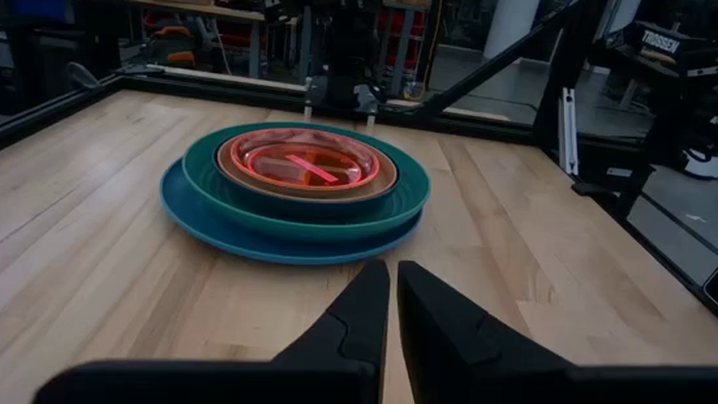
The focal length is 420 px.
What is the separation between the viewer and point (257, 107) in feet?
2.445

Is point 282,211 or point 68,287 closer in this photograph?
point 68,287

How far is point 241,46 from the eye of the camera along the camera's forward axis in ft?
12.666

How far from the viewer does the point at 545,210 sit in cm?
54.7

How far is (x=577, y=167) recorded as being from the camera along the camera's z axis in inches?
28.09

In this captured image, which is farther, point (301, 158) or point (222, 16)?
point (222, 16)

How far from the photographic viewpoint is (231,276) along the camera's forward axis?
336 millimetres

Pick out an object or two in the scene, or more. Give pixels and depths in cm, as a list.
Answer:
- teal plate [409, 185]: 45.1 cm
- large blue plate [220, 219]: 36.1 cm

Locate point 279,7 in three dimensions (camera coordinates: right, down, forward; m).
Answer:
(-0.104, -0.253, 0.550)

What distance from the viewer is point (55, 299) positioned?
0.943ft

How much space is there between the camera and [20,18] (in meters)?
2.738

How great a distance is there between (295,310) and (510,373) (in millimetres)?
275

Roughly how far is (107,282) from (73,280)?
0.023 meters

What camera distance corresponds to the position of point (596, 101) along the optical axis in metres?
4.708

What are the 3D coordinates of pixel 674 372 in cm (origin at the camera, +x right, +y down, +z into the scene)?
(2.7, 1.5, 3.5)

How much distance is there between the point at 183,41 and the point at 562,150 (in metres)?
2.838

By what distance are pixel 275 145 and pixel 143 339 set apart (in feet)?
0.883
